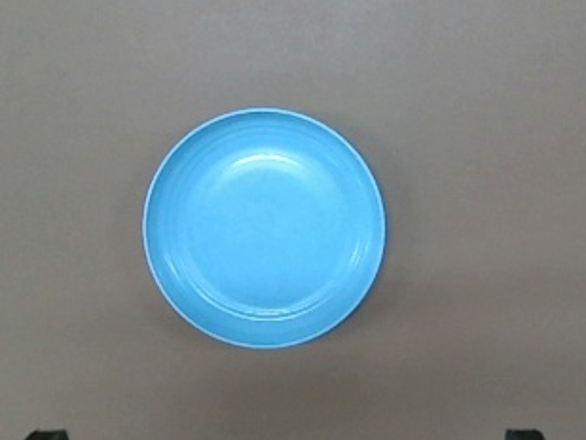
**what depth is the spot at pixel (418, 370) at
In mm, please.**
638 mm

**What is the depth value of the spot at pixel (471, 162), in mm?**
610 mm

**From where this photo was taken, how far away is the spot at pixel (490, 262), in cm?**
62.2 cm

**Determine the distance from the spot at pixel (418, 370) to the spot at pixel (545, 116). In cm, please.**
24.2 cm

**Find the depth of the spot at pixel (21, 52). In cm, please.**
61.8 cm

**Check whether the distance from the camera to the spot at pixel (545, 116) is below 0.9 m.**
yes

